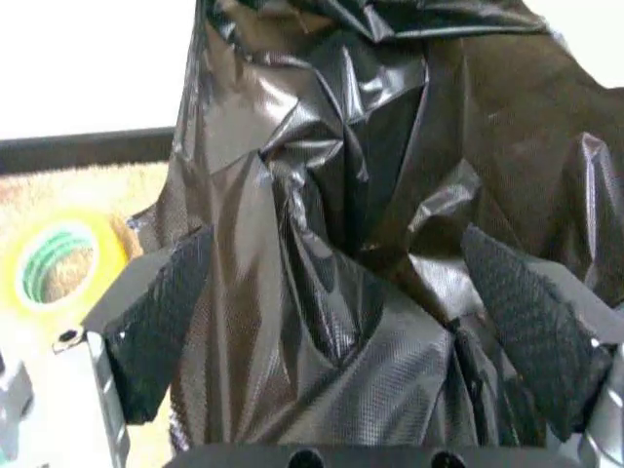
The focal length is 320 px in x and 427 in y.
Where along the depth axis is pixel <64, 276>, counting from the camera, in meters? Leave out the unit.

0.398

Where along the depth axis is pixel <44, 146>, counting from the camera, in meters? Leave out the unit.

0.425

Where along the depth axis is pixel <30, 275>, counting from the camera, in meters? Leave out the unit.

0.370

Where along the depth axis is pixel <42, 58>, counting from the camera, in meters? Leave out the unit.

0.345

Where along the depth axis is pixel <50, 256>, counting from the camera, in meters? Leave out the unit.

0.393

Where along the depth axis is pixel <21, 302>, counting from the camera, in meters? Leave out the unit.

0.344

